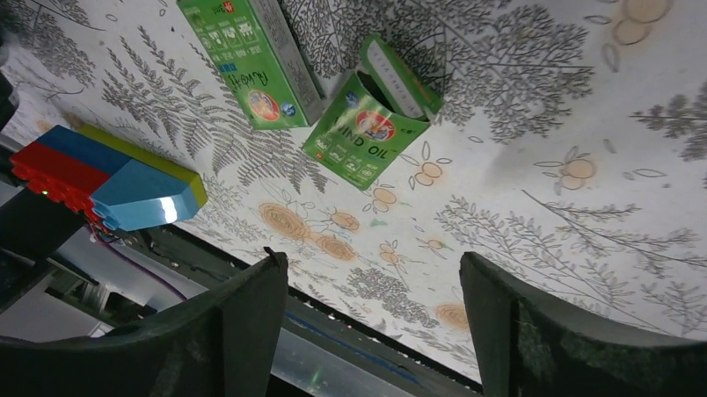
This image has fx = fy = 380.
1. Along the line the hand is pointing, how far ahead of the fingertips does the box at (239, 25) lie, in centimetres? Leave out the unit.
5.4
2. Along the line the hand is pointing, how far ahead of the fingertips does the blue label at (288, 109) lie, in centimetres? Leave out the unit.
5.0
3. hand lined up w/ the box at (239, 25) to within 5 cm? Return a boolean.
false
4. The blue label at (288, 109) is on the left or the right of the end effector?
left
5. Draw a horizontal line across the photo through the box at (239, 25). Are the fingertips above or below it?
below
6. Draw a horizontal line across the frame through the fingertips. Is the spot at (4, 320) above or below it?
below
